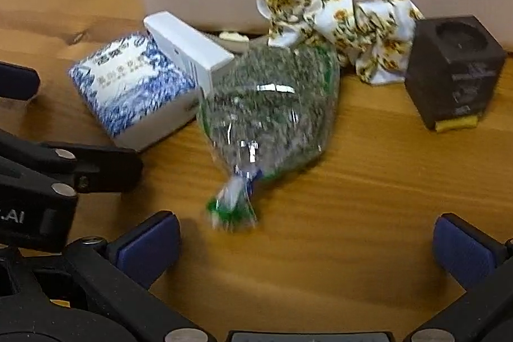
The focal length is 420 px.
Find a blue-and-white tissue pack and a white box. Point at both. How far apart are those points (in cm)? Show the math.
Blue-and-white tissue pack: pixel (133, 89), depth ~ 17.5 cm
White box: pixel (189, 50), depth ~ 18.1 cm
Difference across the image ~ 3.0 cm
Depth difference = 18.1 - 17.5 = 0.6 cm
Total distance = sqrt(difference across the image**2 + depth difference**2) = sqrt(3.0**2 + 0.6**2) = 3.1 cm
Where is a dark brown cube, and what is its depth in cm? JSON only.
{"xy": [455, 69], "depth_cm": 16.3}
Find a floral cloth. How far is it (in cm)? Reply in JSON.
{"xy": [337, 13], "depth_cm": 18.0}
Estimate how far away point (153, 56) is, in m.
0.194
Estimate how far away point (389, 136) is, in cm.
19.0
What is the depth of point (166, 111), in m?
0.176
